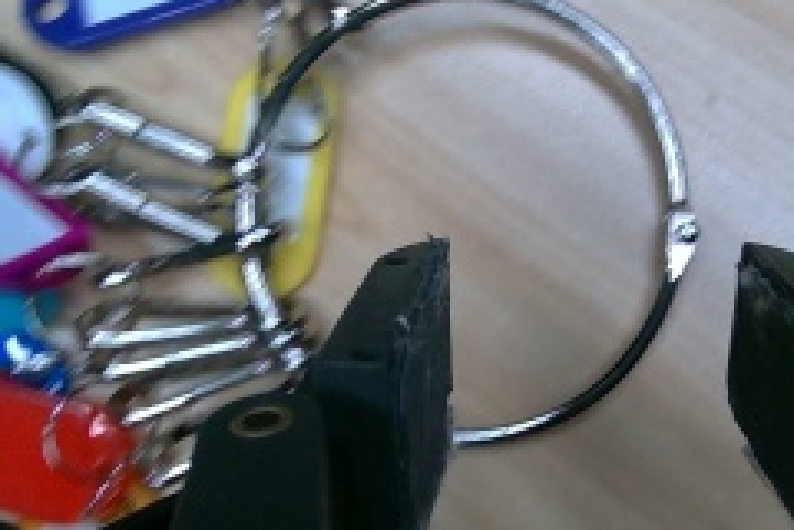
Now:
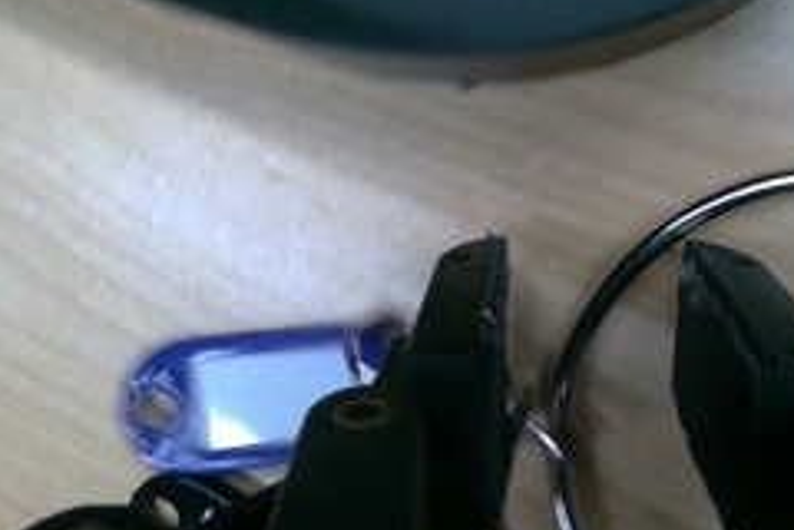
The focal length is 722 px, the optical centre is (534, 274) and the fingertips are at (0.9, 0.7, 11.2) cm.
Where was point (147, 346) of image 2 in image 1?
out of view
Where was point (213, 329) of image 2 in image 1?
out of view
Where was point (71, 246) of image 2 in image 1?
out of view
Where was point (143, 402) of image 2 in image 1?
[39, 4]
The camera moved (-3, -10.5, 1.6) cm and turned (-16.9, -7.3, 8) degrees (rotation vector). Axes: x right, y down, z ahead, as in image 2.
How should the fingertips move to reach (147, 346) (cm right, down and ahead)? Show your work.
Match in image 1: out of view, so can't triangulate
Depth by eye ~ 11.9 cm
Right of the camera = (x - centre x) * depth / focal length = (147 - 534) * 11.9 / 722 = -6.4 cm
Down from the camera = (y - centre y) * depth / focal length = (346 - 274) * 11.9 / 722 = 1.2 cm
From the fingertips = (right, down, depth) - fingertips = (-6.4, 1.2, 11.9) - (0.9, 0.7, 11.2) = (-7.3, 0.5, 0.7) cm
Between the fingers? no
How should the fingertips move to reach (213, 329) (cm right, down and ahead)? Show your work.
Match in image 1: out of view, so can't triangulate
Depth by eye ~ 11.8 cm
Right of the camera = (x - centre x) * depth / focal length = (213 - 534) * 11.8 / 722 = -5.2 cm
Down from the camera = (y - centre y) * depth / focal length = (329 - 274) * 11.8 / 722 = 0.9 cm
From the fingertips = (right, down, depth) - fingertips = (-5.2, 0.9, 11.8) - (0.9, 0.7, 11.2) = (-6.1, 0.2, 0.6) cm
Between the fingers? no
